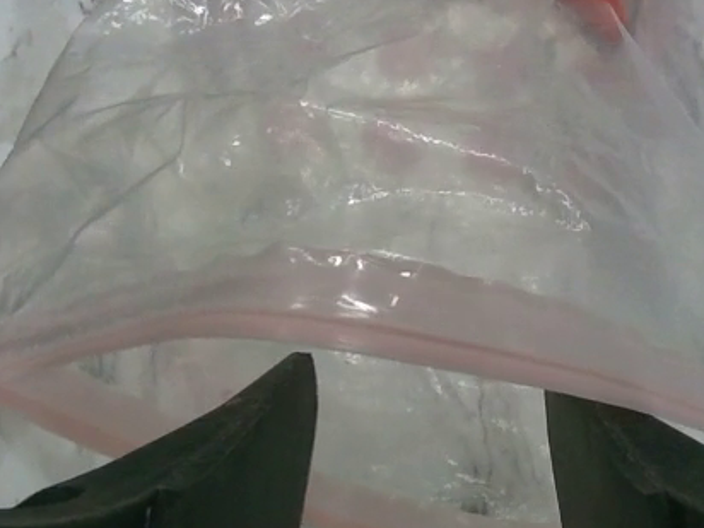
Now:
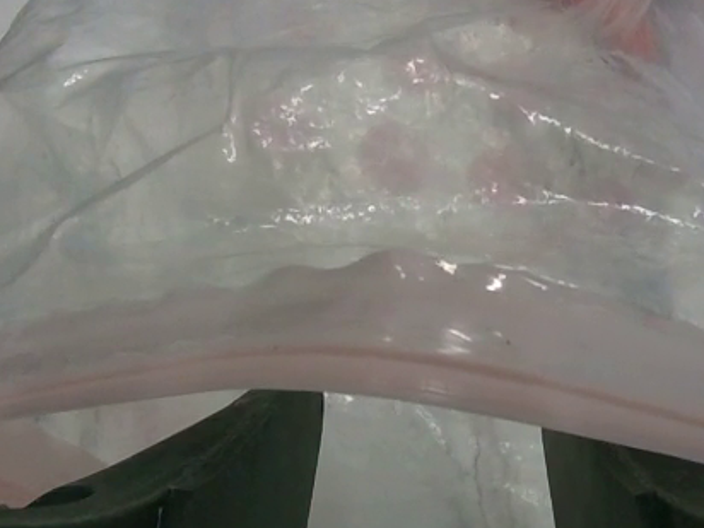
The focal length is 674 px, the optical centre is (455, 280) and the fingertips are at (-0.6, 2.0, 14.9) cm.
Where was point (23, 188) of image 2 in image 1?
[62, 204]
